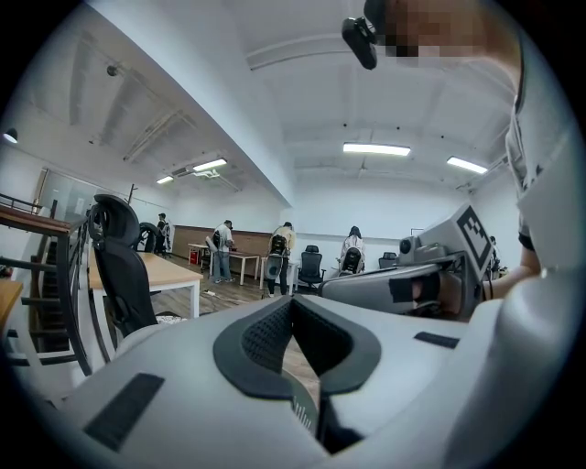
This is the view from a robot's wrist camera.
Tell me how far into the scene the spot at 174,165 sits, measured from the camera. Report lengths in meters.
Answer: ~3.439 m.
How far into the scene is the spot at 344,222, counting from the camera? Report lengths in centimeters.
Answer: ~314.2 cm.
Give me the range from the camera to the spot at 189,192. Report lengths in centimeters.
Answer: ~453.7 cm.
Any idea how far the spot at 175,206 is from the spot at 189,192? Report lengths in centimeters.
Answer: ~97.1 cm.
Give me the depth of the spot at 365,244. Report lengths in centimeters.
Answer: ~298.1 cm.
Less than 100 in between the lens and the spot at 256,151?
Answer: Yes.
